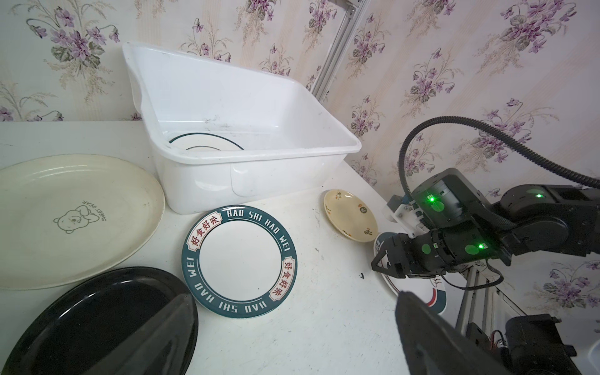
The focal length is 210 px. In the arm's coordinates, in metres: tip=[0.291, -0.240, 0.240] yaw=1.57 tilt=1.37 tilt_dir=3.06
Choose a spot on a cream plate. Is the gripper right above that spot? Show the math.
Cream plate: pixel (82, 206)
Where the gripper would land: below the picture
Error right in the picture ≈ -0.238 m
Error up in the picture ≈ 0.178 m
Picture right, in the arm's axes = (cos(yaw), sin(yaw)) = (cos(1.57), sin(1.57)) = (0.001, 1.000)
Picture up, in the arm's axes = (-sin(yaw), cos(yaw)) = (-1.000, 0.001)
Move = error right * picture right + error up * picture up = -0.238 * (0.001, 1.000) + 0.178 * (-1.000, 0.001) = (-0.178, -0.238) m
New position = tip + move = (0.291, -0.240) + (-0.178, -0.238) = (0.113, -0.478) m
Length of the move = sqrt((-0.178)^2 + (-0.238)^2) = 0.297 m
Lined up (within 0.02 m)? 0.297 >= 0.02, so no
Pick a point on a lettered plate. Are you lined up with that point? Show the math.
Lettered plate: pixel (238, 253)
Where the gripper would land: below the picture
Error right in the picture ≈ -0.010 m
Error up in the picture ≈ 0.164 m
Picture right, in the arm's axes = (cos(yaw), sin(yaw)) = (cos(1.57), sin(1.57)) = (0.001, 1.000)
Picture up, in the arm's axes = (-sin(yaw), cos(yaw)) = (-1.000, 0.001)
Move = error right * picture right + error up * picture up = -0.010 * (0.001, 1.000) + 0.164 * (-1.000, 0.001) = (-0.164, -0.010) m
New position = tip + move = (0.291, -0.240) + (-0.164, -0.010) = (0.127, -0.250) m
Length of the move = sqrt((-0.164)^2 + (-0.010)^2) = 0.164 m
Lined up (within 0.02 m)? 0.164 >= 0.02, so no
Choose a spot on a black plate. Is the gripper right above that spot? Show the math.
Black plate: pixel (103, 310)
Where the gripper would land: below the picture
Error right in the picture ≈ -0.142 m
Error up in the picture ≈ 0.061 m
Picture right, in the arm's axes = (cos(yaw), sin(yaw)) = (cos(1.57), sin(1.57)) = (0.001, 1.000)
Picture up, in the arm's axes = (-sin(yaw), cos(yaw)) = (-1.000, 0.001)
Move = error right * picture right + error up * picture up = -0.142 * (0.001, 1.000) + 0.061 * (-1.000, 0.001) = (-0.061, -0.142) m
New position = tip + move = (0.291, -0.240) + (-0.061, -0.142) = (0.230, -0.382) m
Length of the move = sqrt((-0.061)^2 + (-0.142)^2) = 0.155 m
Lined up (within 0.02 m)? 0.155 >= 0.02, so no
